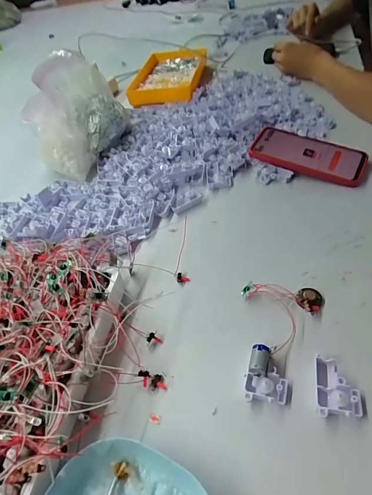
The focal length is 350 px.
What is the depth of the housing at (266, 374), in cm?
31.1
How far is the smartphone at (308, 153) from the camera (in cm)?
52.6
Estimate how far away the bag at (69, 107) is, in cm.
61.9
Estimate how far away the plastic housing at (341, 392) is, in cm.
29.8
